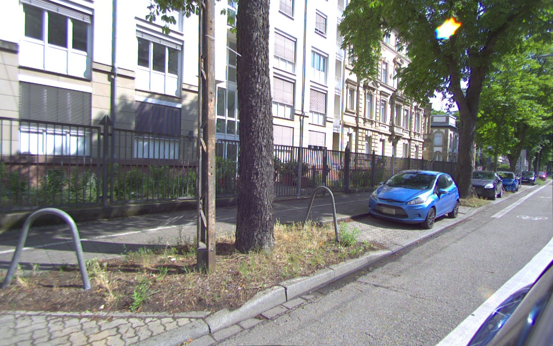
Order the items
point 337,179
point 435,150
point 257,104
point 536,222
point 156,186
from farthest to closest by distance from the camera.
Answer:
point 435,150
point 337,179
point 536,222
point 156,186
point 257,104

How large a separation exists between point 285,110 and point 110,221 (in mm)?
14558

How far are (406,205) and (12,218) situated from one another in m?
8.56

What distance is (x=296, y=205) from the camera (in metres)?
9.27

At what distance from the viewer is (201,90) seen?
3574 mm

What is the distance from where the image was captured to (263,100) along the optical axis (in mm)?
4155

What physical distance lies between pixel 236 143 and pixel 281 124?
3594 mm

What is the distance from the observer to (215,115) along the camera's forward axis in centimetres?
348

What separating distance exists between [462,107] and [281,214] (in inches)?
385

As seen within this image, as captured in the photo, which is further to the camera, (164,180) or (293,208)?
(164,180)

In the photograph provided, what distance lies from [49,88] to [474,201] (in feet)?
56.0

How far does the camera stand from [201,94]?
3.58 metres

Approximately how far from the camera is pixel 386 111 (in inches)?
1163

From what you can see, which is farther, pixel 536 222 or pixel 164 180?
pixel 164 180

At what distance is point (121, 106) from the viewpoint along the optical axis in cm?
1207

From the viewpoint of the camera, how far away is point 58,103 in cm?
1062

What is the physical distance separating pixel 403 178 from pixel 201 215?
6748mm

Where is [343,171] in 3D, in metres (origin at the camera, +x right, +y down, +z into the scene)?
(3.55, 0.12, 14.30)

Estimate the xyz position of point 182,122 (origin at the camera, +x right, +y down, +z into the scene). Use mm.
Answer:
(-4424, -2195, 13974)

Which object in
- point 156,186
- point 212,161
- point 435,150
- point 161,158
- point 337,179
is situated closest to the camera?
point 212,161

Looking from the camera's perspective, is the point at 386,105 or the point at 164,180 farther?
the point at 386,105

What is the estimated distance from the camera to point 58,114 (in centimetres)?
1060

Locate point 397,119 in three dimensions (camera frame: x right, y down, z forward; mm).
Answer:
(13841, -5303, 31637)
